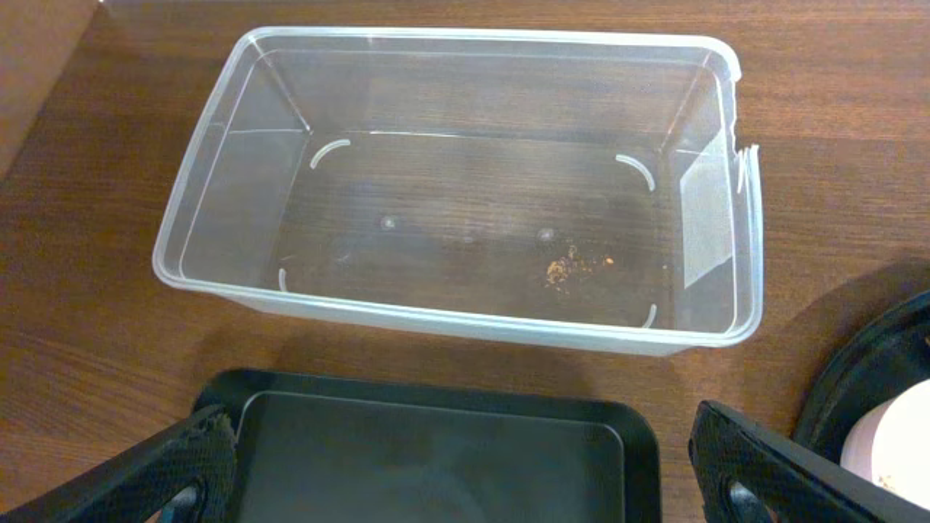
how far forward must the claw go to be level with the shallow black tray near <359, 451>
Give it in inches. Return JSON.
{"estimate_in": 5.8}
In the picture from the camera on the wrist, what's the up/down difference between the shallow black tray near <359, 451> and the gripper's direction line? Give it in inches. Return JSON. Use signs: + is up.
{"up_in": -6.7}
